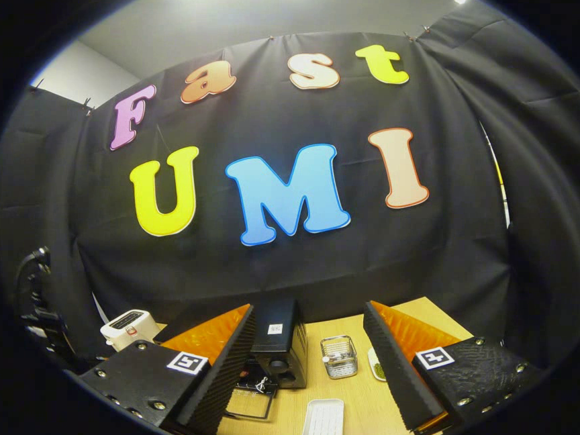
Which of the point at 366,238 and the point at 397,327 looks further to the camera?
the point at 366,238

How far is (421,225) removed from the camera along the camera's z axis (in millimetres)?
626

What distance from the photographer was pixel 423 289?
625 millimetres

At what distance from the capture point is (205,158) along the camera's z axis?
66.2cm

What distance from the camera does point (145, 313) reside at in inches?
22.58

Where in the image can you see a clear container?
(340, 357)

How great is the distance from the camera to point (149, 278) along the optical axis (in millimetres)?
644

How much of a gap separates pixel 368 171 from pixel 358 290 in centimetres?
44.6

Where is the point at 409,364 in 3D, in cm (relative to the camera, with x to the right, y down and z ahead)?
(5.0, 7.2, 6.0)

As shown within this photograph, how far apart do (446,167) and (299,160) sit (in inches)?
20.82

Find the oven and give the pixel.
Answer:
(279, 350)

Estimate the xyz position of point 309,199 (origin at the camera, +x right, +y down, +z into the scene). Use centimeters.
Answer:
(5.9, -6.5, 66.1)

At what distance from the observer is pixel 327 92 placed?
0.639 meters

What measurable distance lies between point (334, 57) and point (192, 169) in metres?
0.754

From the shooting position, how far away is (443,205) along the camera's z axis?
610 mm

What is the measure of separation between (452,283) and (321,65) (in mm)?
1071

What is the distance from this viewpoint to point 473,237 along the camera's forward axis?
567 mm

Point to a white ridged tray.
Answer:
(324,421)

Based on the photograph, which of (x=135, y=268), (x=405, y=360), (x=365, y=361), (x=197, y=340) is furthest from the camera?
(x=135, y=268)

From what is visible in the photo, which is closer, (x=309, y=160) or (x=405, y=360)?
(x=405, y=360)
